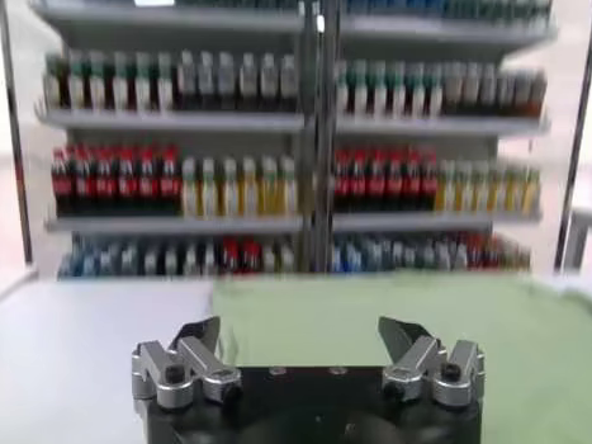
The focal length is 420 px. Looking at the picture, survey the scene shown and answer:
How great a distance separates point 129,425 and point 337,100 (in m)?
1.109

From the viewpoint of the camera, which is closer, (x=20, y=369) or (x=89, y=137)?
(x=20, y=369)

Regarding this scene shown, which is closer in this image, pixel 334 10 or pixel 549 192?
pixel 334 10

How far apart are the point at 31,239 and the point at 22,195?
14.4 cm

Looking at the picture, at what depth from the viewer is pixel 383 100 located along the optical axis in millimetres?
1273

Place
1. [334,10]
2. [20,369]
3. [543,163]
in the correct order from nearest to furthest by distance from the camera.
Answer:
[20,369]
[334,10]
[543,163]

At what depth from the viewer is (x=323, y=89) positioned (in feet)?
4.055

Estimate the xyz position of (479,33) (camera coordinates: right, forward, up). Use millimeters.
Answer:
(578, 1331, 593)

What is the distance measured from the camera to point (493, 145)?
5.196 feet

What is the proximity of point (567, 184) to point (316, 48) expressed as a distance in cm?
116.1

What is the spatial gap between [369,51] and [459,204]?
606mm

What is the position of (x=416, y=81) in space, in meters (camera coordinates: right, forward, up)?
(0.363, 1.275, 0.424)

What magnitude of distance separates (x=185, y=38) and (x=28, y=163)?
0.648m

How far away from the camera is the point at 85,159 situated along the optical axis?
110.7 cm

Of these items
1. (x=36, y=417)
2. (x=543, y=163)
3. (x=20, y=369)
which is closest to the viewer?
(x=36, y=417)

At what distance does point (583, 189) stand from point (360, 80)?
2.028m

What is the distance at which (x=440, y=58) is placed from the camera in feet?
4.915

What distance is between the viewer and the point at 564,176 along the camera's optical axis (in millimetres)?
1735

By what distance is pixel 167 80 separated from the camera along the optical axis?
3.705 ft

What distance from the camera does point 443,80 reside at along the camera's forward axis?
1312mm

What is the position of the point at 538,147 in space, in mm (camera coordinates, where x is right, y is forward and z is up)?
(991, 1742, 303)

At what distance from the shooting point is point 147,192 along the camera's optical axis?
3.802 feet

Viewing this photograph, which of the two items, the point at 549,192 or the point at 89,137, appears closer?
the point at 89,137
